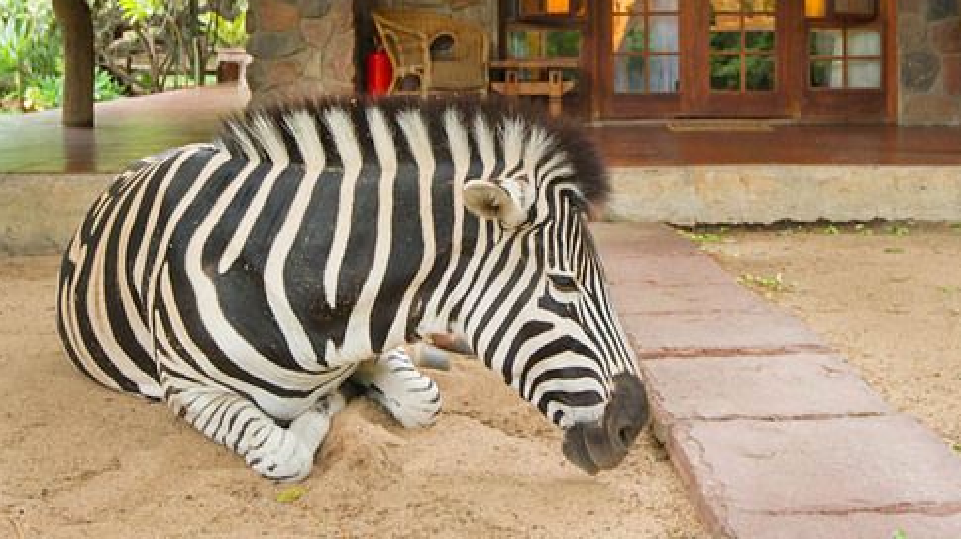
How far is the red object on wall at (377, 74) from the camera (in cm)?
811.7
